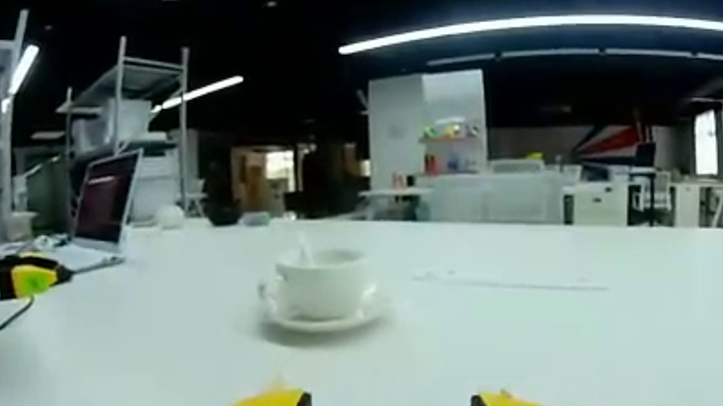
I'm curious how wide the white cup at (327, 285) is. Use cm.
~9.3 cm.

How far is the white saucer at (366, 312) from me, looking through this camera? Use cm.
~38.9 cm.

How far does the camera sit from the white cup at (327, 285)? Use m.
~0.359 m.

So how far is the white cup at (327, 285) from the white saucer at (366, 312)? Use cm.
~5.8 cm.

